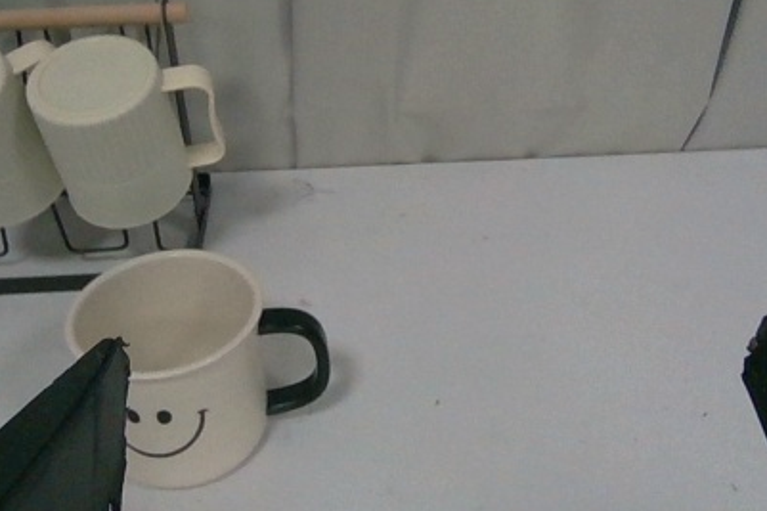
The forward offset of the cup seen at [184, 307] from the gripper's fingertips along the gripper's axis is 9.9 inches.
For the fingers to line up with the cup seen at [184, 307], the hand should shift 3.8 inches to the left.
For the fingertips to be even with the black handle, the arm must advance 8.5 inches.
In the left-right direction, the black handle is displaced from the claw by 1.7 inches to the left.
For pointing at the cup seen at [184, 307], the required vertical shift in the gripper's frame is down.
